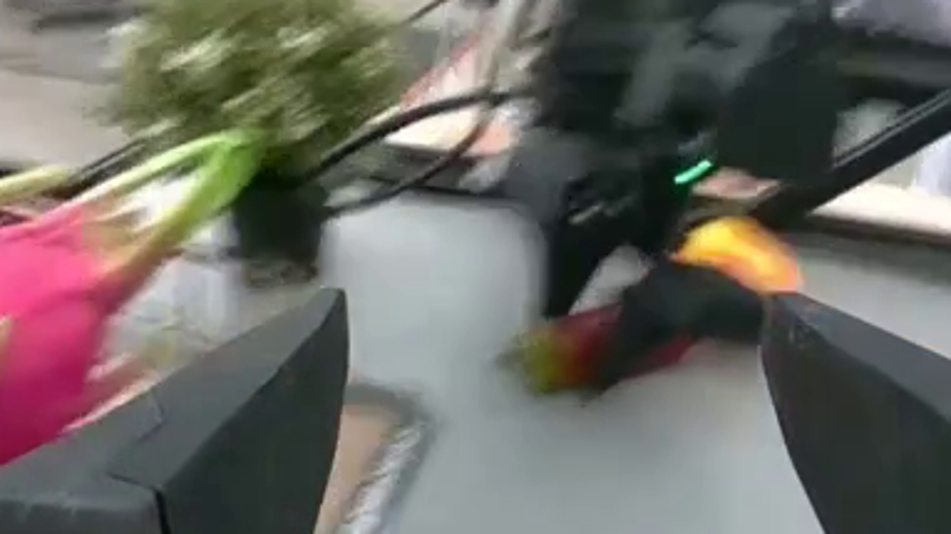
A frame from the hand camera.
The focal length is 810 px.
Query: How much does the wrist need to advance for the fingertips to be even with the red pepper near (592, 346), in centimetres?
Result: approx. 29.3 centimetres
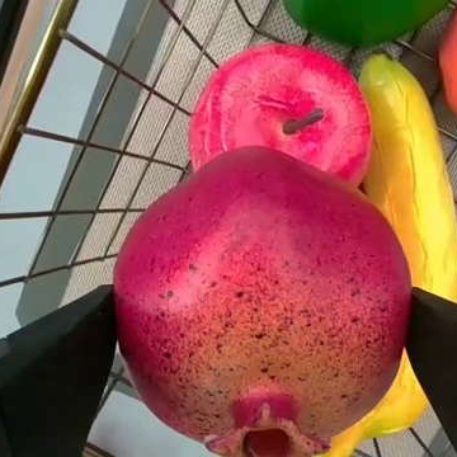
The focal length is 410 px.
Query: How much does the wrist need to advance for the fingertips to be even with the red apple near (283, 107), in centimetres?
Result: approx. 6.6 centimetres
